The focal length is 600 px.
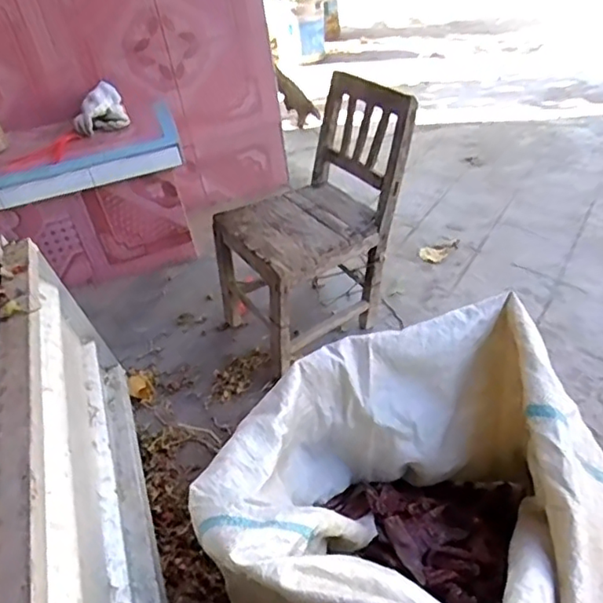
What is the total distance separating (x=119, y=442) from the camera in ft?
2.96

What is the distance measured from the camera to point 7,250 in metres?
0.84

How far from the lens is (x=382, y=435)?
93.8cm

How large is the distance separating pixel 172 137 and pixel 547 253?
3.529ft

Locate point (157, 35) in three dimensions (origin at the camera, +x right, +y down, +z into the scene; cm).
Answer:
(-40.3, -74.3, 168.8)

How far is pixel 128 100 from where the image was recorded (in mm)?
1758

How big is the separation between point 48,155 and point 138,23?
446 millimetres

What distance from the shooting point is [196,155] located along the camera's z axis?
193.2 cm

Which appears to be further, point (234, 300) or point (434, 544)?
point (234, 300)

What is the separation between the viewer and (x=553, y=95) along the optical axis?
237.7 cm

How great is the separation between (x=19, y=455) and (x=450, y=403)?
62.4 centimetres

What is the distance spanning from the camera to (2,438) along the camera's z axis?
1.831 ft

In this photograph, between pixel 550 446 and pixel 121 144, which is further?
pixel 121 144

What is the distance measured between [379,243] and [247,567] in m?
0.86

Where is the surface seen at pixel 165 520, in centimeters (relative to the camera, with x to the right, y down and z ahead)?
(-26.1, 42.1, 115.9)

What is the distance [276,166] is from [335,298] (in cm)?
61.8

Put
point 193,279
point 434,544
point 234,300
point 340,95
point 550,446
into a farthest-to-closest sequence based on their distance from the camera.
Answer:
point 193,279 → point 234,300 → point 340,95 → point 434,544 → point 550,446

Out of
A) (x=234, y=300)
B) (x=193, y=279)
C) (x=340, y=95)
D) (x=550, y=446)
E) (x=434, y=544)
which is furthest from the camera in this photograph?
(x=193, y=279)

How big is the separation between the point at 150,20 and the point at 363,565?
1541mm

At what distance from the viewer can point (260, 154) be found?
1.96 metres

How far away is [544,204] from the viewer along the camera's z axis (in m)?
1.88

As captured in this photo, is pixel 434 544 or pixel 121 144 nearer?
pixel 434 544

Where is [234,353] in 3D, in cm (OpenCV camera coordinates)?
(-17.2, 13.4, 154.6)
